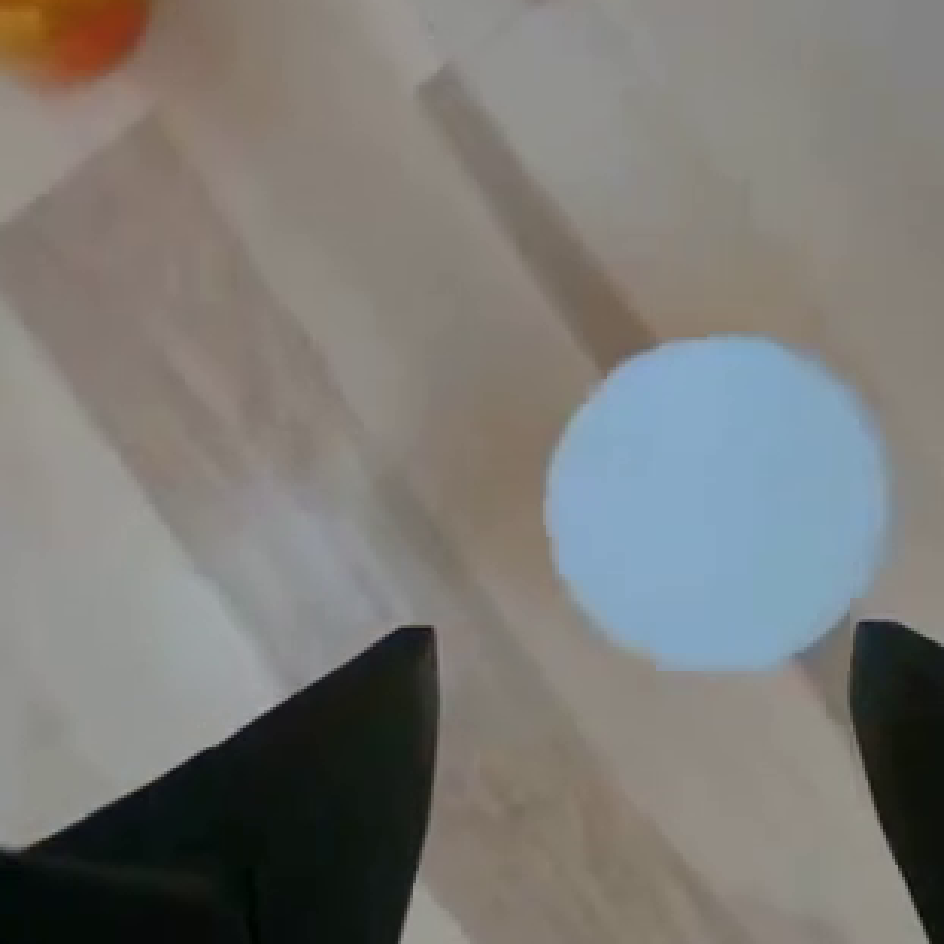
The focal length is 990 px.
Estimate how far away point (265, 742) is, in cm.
7.7
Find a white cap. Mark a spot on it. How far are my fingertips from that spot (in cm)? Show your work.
Where the fingertips would meet: at (656, 669), depth ~ 11.0 cm
White cap: at (717, 505), depth ~ 13.1 cm
Ahead = object depth - fingertip depth = 13.1 - 11.0 = 2.1 cm
Right of the fingertips ~ 1.0 cm
Down from the fingertips ~ -1.8 cm
Straight-line distance = sqrt(ahead**2 + right**2 + down**2) = sqrt(2.1**2 + 1.0**2 + (-1.8)**2) = 2.9 cm
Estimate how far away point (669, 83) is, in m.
0.186
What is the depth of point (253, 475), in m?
0.198
